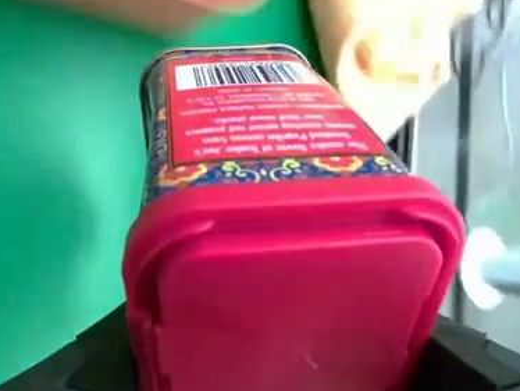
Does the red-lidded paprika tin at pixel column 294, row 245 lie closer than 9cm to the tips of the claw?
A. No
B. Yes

B

